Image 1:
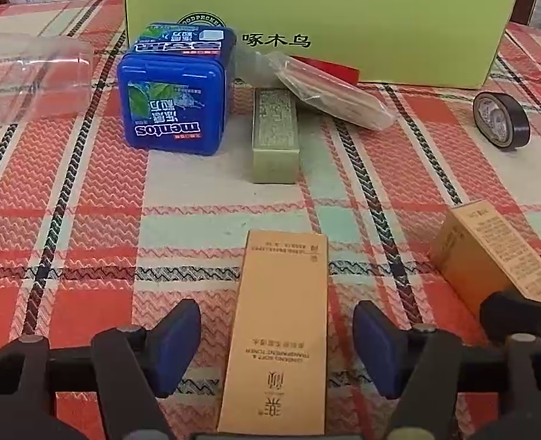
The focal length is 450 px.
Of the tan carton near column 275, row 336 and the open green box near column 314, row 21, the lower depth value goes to the tan carton.
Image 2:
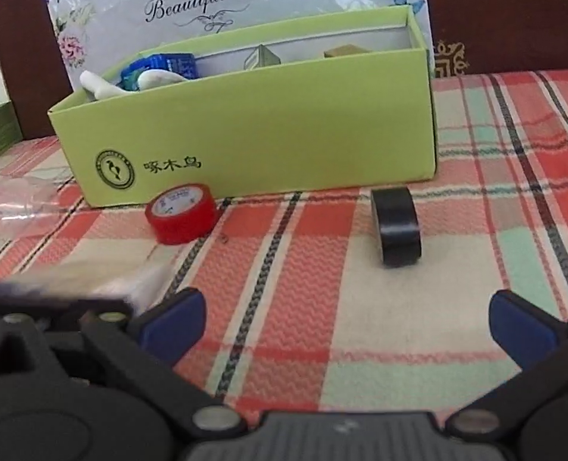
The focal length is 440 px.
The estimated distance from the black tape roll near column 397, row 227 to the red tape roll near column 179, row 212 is 13 cm.
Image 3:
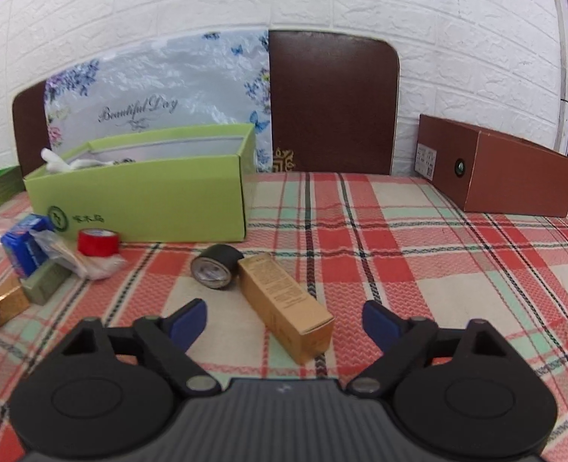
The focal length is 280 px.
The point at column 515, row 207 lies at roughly 31 cm from the camera.
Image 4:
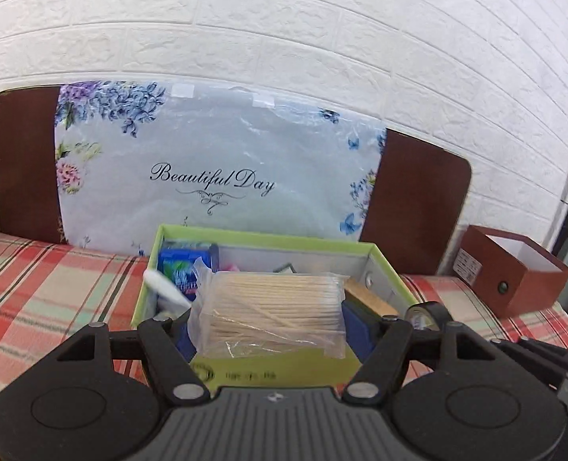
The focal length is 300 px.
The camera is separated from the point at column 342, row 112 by 40 cm.
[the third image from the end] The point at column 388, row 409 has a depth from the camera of 15 cm.
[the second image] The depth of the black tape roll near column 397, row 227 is 20 cm.
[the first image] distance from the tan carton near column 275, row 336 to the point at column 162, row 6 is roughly 21 cm
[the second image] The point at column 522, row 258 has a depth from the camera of 19 cm.
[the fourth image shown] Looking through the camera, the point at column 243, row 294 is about 15 cm away.
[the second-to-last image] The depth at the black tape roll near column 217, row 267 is 20 cm.
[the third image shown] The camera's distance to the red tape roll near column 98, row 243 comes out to 22 cm.
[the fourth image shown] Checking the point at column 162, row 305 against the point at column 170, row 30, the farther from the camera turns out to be the point at column 170, row 30.
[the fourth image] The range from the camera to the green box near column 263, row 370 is 23 cm.
